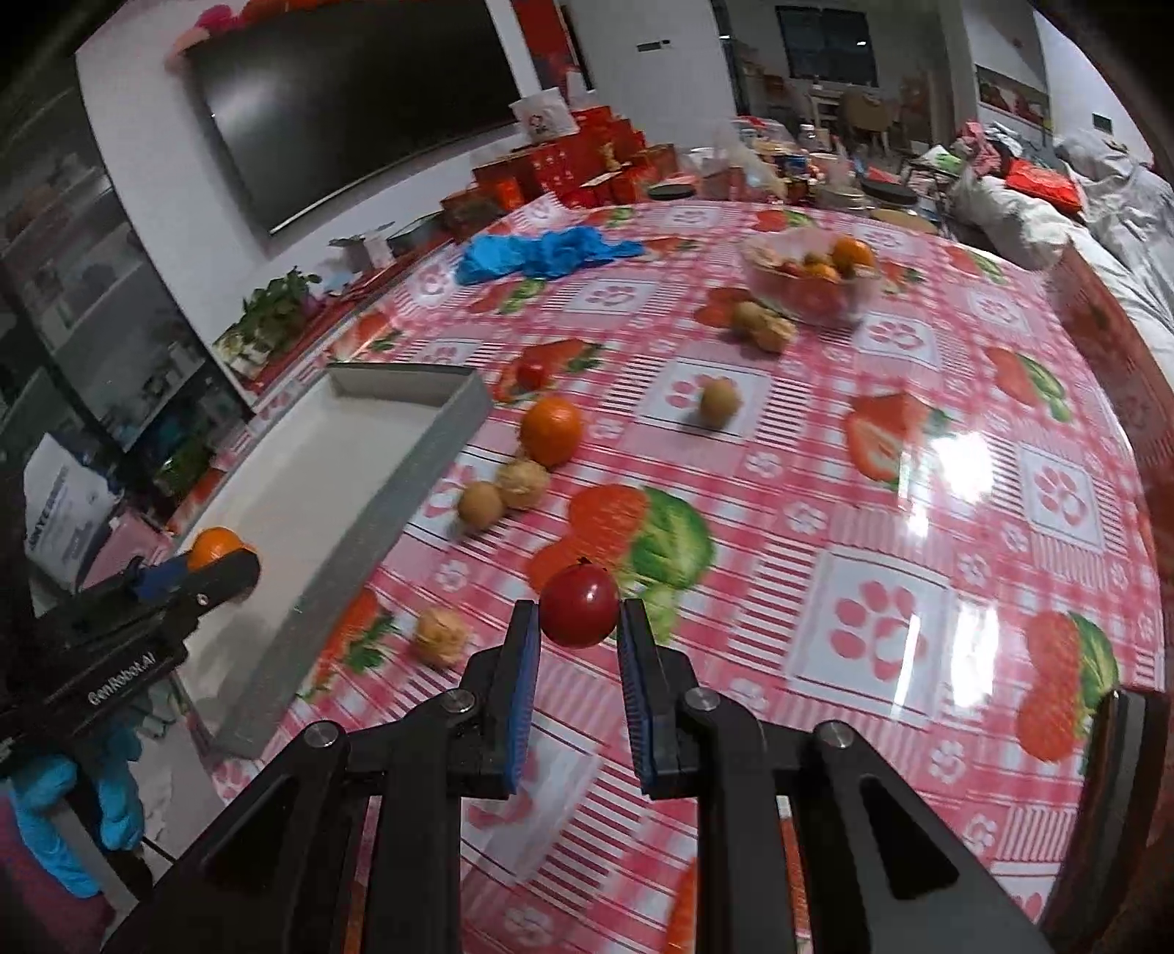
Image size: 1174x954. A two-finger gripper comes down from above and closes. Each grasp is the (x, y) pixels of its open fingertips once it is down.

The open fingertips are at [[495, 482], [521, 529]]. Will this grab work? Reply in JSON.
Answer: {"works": true}

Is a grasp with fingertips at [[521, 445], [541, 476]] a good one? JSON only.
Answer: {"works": false, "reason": "finger_hits_object"}

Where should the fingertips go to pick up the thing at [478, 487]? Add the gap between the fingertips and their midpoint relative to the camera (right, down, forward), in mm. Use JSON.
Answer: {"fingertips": [[449, 536], [572, 482]], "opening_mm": 74, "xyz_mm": [-35, 4, 243]}

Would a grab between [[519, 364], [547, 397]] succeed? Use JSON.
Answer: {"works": true}

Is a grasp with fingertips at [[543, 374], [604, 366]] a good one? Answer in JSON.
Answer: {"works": false, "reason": "finger_hits_object"}

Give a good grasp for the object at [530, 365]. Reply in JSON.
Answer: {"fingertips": [[504, 383], [561, 376]]}

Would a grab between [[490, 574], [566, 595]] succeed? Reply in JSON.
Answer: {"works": false, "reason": "misses"}

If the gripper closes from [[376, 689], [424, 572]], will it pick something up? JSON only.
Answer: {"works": false, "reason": "misses"}

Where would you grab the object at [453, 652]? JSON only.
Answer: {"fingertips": [[420, 678], [477, 605]]}

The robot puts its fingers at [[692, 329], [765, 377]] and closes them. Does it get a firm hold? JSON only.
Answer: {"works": false, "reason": "misses"}

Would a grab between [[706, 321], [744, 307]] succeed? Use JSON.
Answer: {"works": false, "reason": "misses"}

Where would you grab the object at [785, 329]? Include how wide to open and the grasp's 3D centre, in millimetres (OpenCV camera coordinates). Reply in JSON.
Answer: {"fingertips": [[723, 317], [802, 356]], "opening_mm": 76, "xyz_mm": [133, -119, 288]}

